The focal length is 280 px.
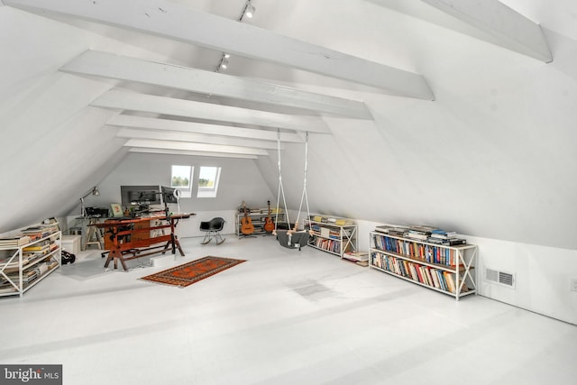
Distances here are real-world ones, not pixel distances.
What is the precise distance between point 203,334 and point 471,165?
11.5 feet

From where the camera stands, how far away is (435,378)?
2270mm

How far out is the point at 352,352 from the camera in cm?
263

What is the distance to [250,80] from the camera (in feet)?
9.84

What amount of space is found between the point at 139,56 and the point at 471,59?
3061 millimetres

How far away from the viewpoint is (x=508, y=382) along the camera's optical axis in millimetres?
2217

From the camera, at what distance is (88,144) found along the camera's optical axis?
4016 millimetres

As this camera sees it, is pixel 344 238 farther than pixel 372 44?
Yes

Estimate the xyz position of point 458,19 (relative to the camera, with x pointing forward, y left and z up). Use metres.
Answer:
(1.60, -0.99, 1.00)

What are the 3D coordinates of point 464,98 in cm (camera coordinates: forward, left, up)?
(258, -164, 87)

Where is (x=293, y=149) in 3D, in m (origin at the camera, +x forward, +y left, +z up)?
(5.96, -0.11, 0.93)

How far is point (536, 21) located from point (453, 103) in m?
0.92

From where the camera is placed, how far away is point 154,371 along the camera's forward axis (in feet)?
7.75

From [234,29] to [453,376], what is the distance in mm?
3160

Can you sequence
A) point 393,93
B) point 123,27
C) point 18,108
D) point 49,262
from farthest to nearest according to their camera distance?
point 49,262
point 393,93
point 18,108
point 123,27

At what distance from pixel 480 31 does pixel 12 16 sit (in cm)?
261

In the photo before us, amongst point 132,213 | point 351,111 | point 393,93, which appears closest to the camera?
point 393,93

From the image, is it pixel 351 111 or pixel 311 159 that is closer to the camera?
pixel 351 111

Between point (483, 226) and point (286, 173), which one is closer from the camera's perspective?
point (483, 226)

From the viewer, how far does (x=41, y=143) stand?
294 cm

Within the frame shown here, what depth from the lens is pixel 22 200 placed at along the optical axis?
3848 mm

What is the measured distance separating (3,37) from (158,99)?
71.7 inches

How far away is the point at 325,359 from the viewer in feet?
8.26
